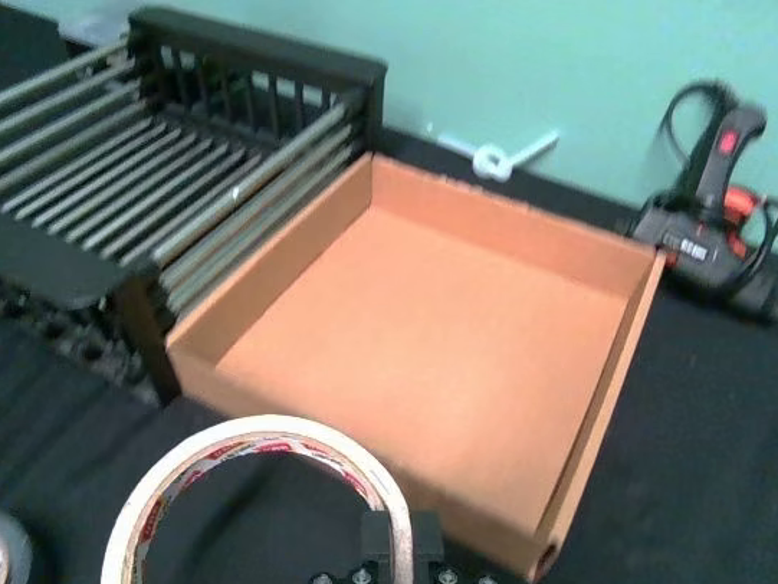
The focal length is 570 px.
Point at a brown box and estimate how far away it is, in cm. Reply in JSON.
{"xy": [449, 322], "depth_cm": 33.7}
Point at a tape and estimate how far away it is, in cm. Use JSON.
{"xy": [230, 439], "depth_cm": 19.1}
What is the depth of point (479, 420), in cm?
29.2
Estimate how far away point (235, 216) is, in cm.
29.5
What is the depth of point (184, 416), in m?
0.291
